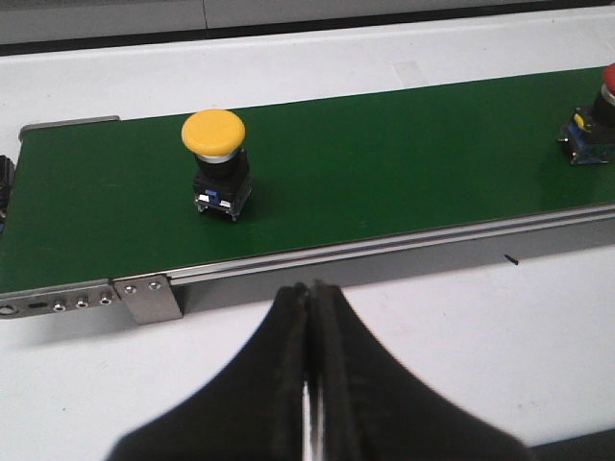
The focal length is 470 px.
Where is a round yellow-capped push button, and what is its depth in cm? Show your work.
Pixel: (212, 132)
Edge pixels: (182, 133), (245, 133)
Apparent size = 245 - 182 = 63 px
Real size ~ 3.8 cm
Distance = focal length * real size / apparent size = 470 * 3.8 / 63 = 28.3 cm
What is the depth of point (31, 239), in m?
0.323
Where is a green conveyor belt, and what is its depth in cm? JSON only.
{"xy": [351, 168], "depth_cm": 36.9}
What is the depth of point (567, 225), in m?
0.366
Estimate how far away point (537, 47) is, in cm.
58.2
